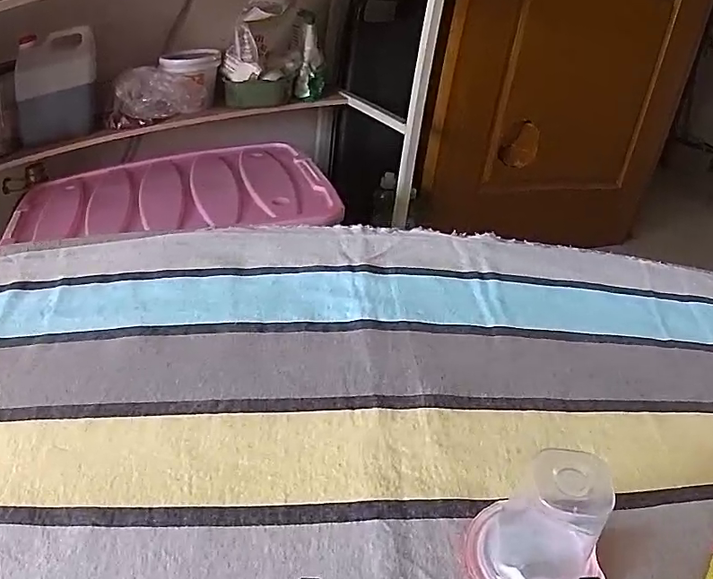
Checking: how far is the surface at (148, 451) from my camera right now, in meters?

Roughly 0.189 m

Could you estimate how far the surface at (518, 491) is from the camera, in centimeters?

Roughly 17.9 cm

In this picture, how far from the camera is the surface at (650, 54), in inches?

Roughly 48.3 in

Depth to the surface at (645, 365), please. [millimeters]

Roughly 252 mm

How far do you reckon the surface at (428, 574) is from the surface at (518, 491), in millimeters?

Roughly 49 mm

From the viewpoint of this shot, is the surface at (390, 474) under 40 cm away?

Yes

